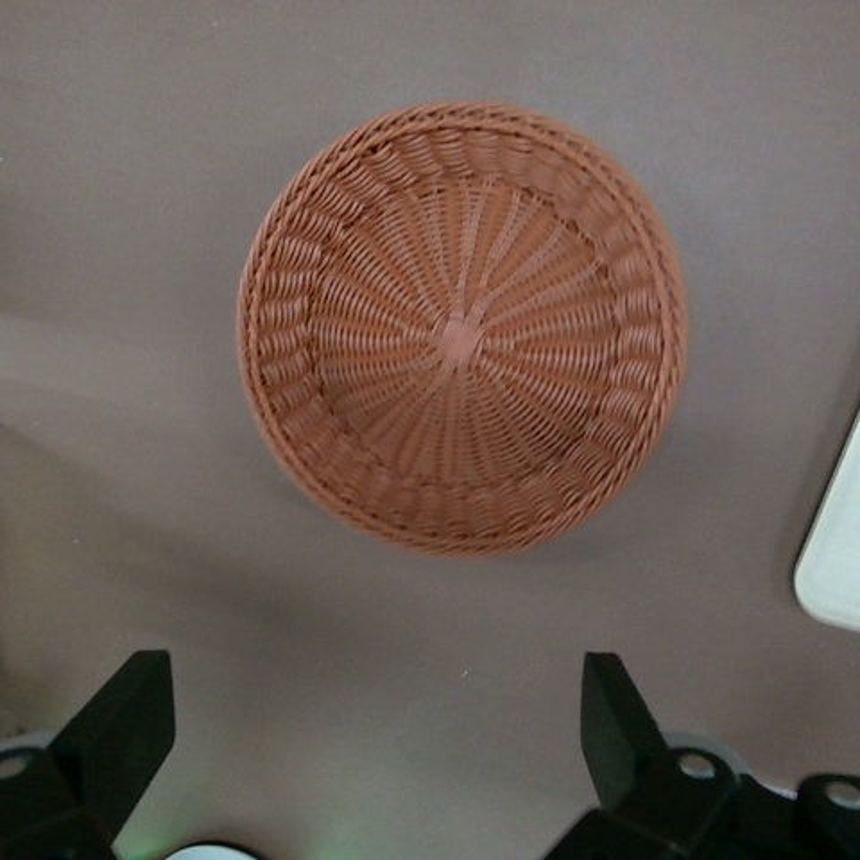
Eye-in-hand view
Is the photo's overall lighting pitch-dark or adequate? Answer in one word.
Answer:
Adequate
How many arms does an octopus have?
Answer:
An octopus has eight arms.
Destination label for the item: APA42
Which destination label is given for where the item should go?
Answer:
The item should go to the destination labelled APA42.
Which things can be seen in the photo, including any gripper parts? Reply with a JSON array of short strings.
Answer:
["round woven basket", "black gripper fingers", "white object with a rounded corner at the right edge", "white rounded object at the bottom edge", "grey-brown surface"]
What is the Euclidean distance from the gripper fingertips to the basket seen at (463,325)? Report lengths in inches. Format: JSON
Answer:
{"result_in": 13.9}
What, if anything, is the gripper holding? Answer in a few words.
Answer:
Nothing, it is empty.
